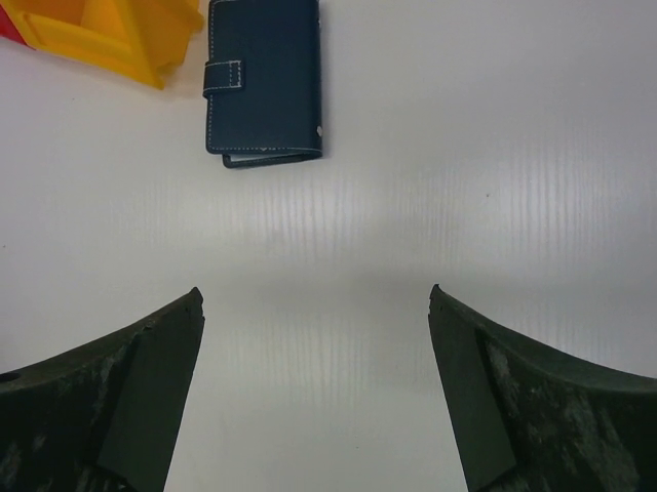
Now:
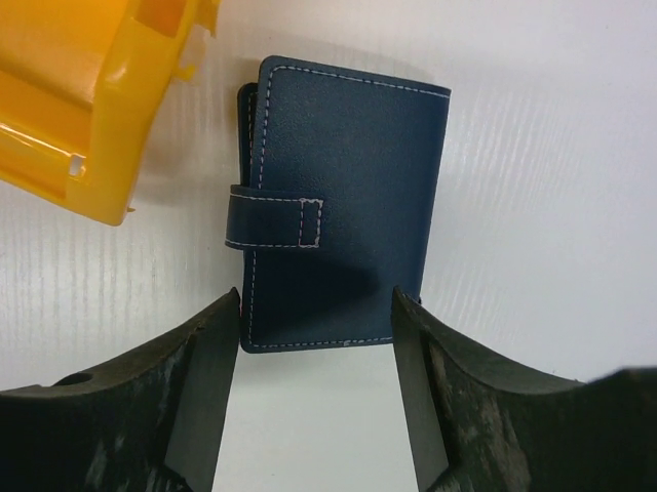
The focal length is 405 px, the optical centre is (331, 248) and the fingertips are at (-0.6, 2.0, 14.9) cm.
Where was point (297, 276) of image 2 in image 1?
[233, 106]
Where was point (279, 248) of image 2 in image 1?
[221, 89]
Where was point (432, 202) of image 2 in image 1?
[319, 60]
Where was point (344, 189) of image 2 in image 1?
[257, 54]
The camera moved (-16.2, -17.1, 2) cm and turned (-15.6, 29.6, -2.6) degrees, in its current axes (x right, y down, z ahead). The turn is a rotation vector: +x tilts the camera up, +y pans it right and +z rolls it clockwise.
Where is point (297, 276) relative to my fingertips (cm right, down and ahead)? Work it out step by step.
Same point in image 1: (233, 106)
Lens distortion: small
Corrected for the turn = (233, 106) rotated by (15.6, -29.6, 2.6) degrees = (-90, -138)
Shift in y = -138 - 276 = -414 px
Pixels from centre = -138 - 248 = -386 px
Depth = (focal length * move down - pixels from centre * move ahead) / shift = (405 * (-17.1) - (-386) * 2) / (-414) = (-6925.5 - (-772)) / (-414) = -6153.5 / (-414) = 14.9 cm
Right of the camera = (x - centre x) * depth / focal length = (297 - 331) * 14.9 / 405 = -1.3 cm
Down from the camera = (y - centre y) * depth / focal length = (276 - 248) * 14.9 / 405 = 1.0 cm
Offset = (right, down, depth) - fingertips = (-1.3, 1.0, 14.9) - (-0.6, 2.0, 14.9) = (-0.7, -1.0, 0.0) cm
Between the fingers? maybe
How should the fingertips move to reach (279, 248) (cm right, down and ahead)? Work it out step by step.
Same point in image 1: (221, 89)
Lens distortion: small
Corrected for the turn = (221, 89) rotated by (15.6, -29.6, 2.6) degrees = (-121, -181)
Shift in y = -181 - 248 = -429 px
Pixels from centre = -181 - 248 = -429 px
Depth = (focal length * move down - pixels from centre * move ahead) / shift = (405 * (-17.1) - (-429) * 2) / (-429) = (-6925.5 - (-858)) / (-429) = -6067.5 / (-429) = 14.1 cm
Right of the camera = (x - centre x) * depth / focal length = (279 - 331) * 14.1 / 405 = -1.8 cm
Down from the camera = (y - centre y) * depth / focal length = (248 - 248) * 14.1 / 405 = 0.0 cm
Offset = (right, down, depth) - fingertips = (-1.8, 0.0, 14.1) - (-0.6, 2.0, 14.9) = (-1.2, -2.0, -0.8) cm
Between the fingers? no
